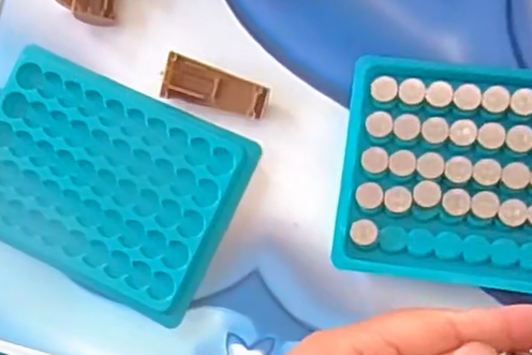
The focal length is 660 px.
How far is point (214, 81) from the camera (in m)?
0.302
